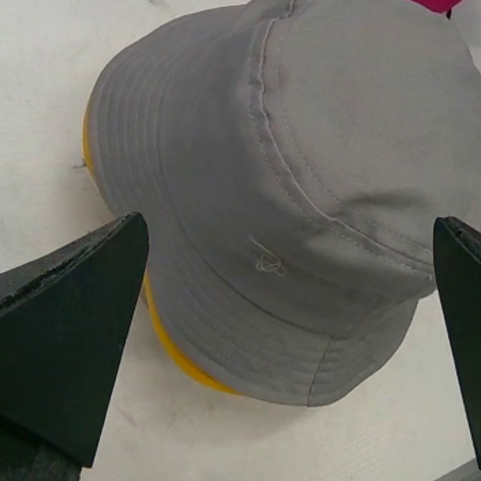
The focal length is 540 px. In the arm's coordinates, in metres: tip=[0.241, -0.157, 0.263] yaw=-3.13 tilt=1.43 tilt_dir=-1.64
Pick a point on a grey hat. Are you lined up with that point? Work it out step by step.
Grey hat: at (290, 135)
Where the gripper would land if it went straight down: (112, 361)
Gap right in the image ≈ 0.012 m
Gap up in the image ≈ 0.049 m
Image right, in the arm's axes = (cos(yaw), sin(yaw)) = (cos(-3.13), sin(-3.13)) = (-1.000, -0.012)
Image up, in the arm's axes = (-sin(yaw), cos(yaw)) = (0.012, -1.000)
Move = gap right · image right + gap up · image up = 0.012 · (-1.000, -0.012) + 0.049 · (0.012, -1.000) = (-0.011, -0.049) m
Goal = tip + move = (0.241, -0.157) + (-0.011, -0.049) = (0.230, -0.206) m
Distance to move = √((-0.011)² + (-0.049)²) = 0.050 m
Lined up (within 0.02 m)? 0.050 ≥ 0.02, so no
